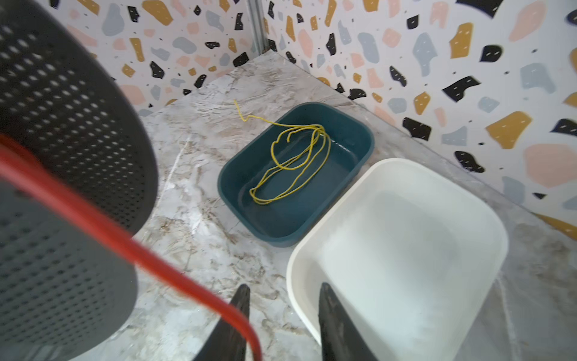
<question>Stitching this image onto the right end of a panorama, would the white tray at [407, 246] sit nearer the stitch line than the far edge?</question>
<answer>no</answer>
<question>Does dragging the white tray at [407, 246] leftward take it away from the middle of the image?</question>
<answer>no</answer>
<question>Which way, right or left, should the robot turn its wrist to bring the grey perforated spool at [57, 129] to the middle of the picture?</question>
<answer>left</answer>
